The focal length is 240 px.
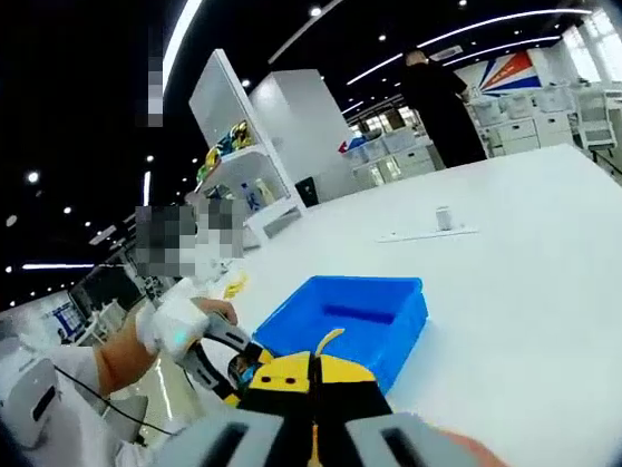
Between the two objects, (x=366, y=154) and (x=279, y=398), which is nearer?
(x=279, y=398)

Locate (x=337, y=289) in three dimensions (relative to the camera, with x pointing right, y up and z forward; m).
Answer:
(0.046, -0.098, 0.402)

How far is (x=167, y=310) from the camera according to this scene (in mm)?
232

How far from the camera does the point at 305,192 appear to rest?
2.92 meters

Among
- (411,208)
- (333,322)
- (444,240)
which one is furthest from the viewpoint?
(411,208)

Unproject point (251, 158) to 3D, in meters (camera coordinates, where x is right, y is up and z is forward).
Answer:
(-0.367, 0.459, 1.360)

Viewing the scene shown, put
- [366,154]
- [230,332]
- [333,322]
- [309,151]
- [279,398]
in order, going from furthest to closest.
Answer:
1. [309,151]
2. [366,154]
3. [333,322]
4. [230,332]
5. [279,398]

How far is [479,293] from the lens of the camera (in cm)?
27.4

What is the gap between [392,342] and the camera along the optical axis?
22.4 cm

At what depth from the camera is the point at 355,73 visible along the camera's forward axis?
4299 mm

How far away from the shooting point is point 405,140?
2318mm

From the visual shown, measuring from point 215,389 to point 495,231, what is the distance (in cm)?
56.6

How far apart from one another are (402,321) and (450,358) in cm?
8.5

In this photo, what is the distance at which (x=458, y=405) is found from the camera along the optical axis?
0.16 meters

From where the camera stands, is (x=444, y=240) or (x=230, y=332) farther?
(x=444, y=240)

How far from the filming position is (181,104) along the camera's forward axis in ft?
8.56

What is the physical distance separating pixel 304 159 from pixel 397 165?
4.067ft

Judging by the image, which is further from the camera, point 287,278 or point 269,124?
point 269,124

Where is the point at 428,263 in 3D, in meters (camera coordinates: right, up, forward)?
(0.229, -0.058, 0.415)

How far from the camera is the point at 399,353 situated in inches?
9.35

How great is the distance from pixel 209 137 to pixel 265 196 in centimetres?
84.6

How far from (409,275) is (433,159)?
7.141 ft

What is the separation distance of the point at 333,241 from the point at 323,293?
377 mm
